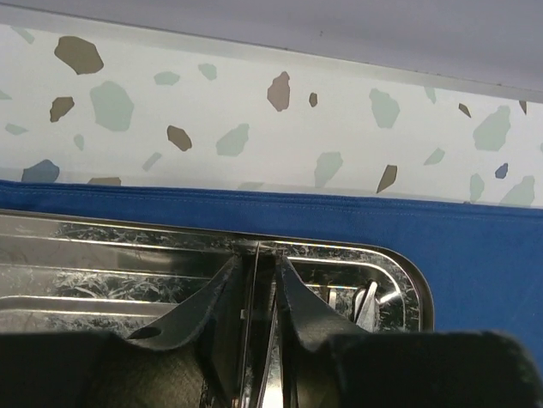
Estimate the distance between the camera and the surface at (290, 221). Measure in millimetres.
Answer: 157 mm from the camera.
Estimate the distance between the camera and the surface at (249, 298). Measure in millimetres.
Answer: 152 mm from the camera.
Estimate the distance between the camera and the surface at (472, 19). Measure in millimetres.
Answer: 190 mm from the camera.
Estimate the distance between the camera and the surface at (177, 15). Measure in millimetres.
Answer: 167 mm from the camera.
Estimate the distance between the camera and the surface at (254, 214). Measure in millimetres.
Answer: 154 mm from the camera.
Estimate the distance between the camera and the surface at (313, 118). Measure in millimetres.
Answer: 173 mm from the camera.
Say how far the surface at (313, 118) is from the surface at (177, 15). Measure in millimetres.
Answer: Estimated: 85 mm.
